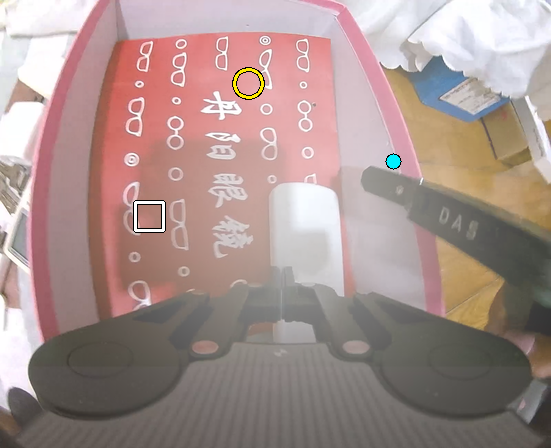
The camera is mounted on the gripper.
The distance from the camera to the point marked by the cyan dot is 154 mm.
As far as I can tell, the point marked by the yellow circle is 189 mm from the camera.
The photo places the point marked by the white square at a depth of 145 mm.
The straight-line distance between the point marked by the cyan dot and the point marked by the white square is 159 mm.
